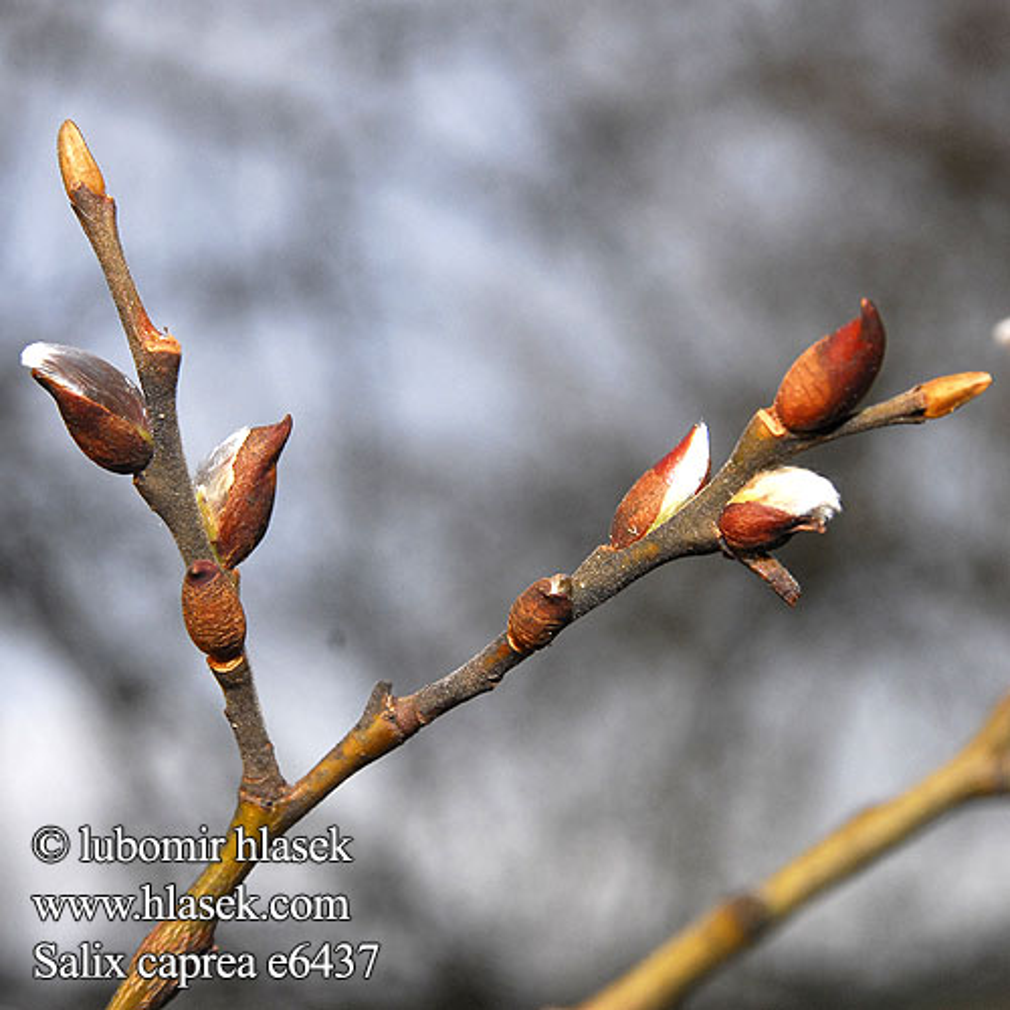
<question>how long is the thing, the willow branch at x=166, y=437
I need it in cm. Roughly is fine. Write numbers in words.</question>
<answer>Five centimetres</answer>
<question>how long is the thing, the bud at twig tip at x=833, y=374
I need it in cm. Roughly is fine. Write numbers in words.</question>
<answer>One centimetre</answer>
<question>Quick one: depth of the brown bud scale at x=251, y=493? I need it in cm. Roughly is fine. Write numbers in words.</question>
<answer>Fourteen centimetres</answer>
